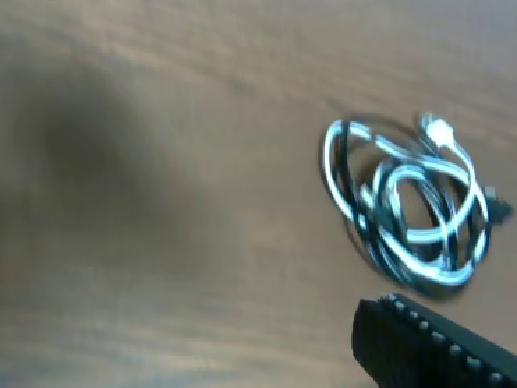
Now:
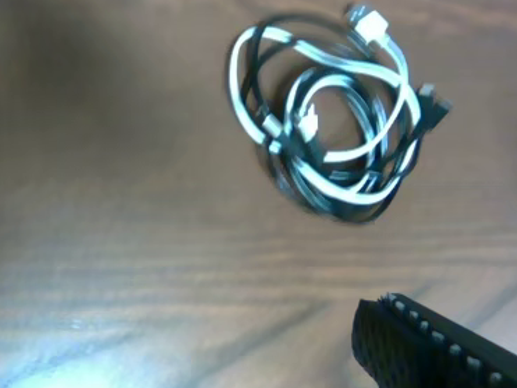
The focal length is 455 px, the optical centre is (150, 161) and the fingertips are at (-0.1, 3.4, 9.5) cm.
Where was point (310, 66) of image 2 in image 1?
[389, 158]
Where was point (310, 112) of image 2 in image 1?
[393, 194]
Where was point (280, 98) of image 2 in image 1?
[366, 181]
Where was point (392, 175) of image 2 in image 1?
[467, 259]
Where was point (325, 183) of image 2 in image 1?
[409, 257]
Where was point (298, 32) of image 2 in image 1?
[378, 130]
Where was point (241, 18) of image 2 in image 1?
[331, 115]
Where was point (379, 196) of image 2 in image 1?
[456, 278]
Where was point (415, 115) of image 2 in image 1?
[484, 210]
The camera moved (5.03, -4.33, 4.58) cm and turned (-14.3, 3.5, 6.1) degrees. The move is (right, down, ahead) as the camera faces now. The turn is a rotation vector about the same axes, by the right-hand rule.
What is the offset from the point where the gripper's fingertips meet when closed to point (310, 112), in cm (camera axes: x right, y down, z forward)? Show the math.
In image 1: (393, 194)
Lens distortion: small
Corrected for the turn = (393, 194) rotated by (14.3, -3.5, -6.1) degrees = (359, 56)
Parallax in y = 56 − 112 = -56 px
Pixels from centre = 56 − 161 = -105 px
Depth = (focal length × move down − pixels from centre × move ahead) ÷ parallax = (455 × (-4.33) − (-105) × 4.58) ÷ (-56) = (-1970.15 − (-480.9)) ÷ (-56) = -1489.25 ÷ (-56) = 26.6 cm
Right of the camera = (x − centre x) × depth ÷ focal length = (310 − 150) × 26.6 ÷ 455 = 9.4 cm
Down from the camera = (y − centre y) × depth ÷ focal length = (112 − 161) × 26.6 ÷ 455 = -2.9 cm
From the fingertips = (right, down, depth) − fingertips = (9.4, -2.9, 26.6) − (-0.1, 3.4, 9.5) = (9.5, -6.3, 17.1) cm
Between the fingers? no
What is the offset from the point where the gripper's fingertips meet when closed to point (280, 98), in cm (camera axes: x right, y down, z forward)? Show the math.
In image 1: (366, 181)
Lens distortion: small
Corrected for the turn = (366, 181) rotated by (14.3, -3.5, -6.1) degrees = (333, 45)
Parallax in x = 333 − 280 = 53 px
Pixels from centre = 333 − 150 = 183 px
Depth = (focal length × move right − pixels from centre × move ahead) ÷ parallax = (455 × 5.03 − 183 × 4.58) ÷ 53 = (2288.65 − 838.14) ÷ 53 = 1450.51 ÷ 53 = 27.4 cm
Right of the camera = (x − centre x) × depth ÷ focal length = (280 − 150) × 27.4 ÷ 455 = 7.8 cm
Down from the camera = (y − centre y) × depth ÷ focal length = (98 − 161) × 27.4 ÷ 455 = -3.8 cm
From the fingertips = (right, down, depth) − fingertips = (7.8, -3.8, 27.4) − (-0.1, 3.4, 9.5) = (7.9, -7.2, 17.9) cm
Between the fingers? no
